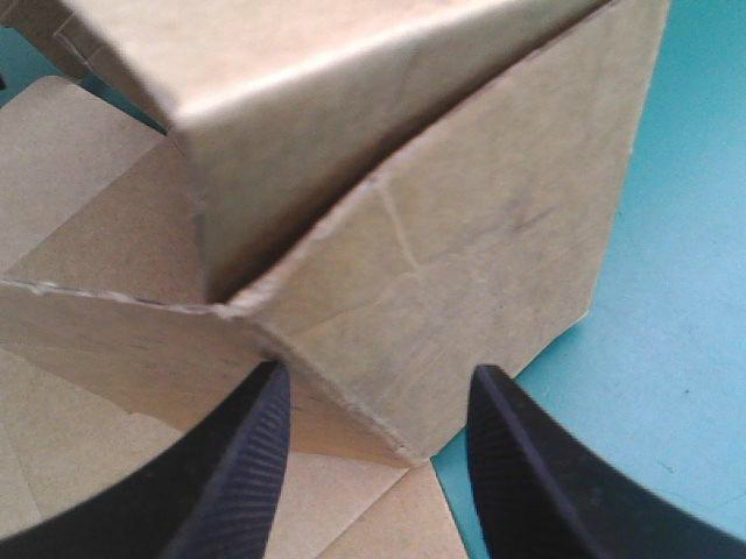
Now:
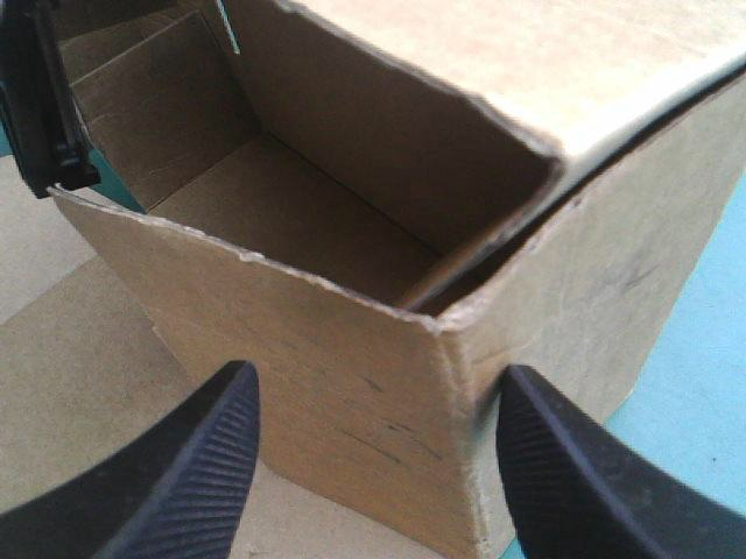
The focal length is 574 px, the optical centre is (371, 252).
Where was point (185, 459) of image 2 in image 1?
on the gripper
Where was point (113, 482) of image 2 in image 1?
on the gripper
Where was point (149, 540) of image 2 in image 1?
on the gripper
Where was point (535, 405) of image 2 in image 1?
on the gripper
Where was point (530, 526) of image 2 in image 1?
on the gripper
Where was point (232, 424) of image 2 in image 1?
on the gripper
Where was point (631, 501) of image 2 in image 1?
on the gripper
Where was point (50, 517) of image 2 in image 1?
on the gripper
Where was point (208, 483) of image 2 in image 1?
on the gripper
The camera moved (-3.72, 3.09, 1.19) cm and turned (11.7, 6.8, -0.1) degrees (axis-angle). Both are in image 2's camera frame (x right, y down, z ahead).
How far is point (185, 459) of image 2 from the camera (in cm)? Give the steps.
Match in image 1: it moves with the camera, so can't triangulate
Depth by eye ≈ 8.1 cm
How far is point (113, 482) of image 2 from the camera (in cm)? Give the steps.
Match in image 1: it moves with the camera, so can't triangulate
Depth by eye ≈ 7.5 cm
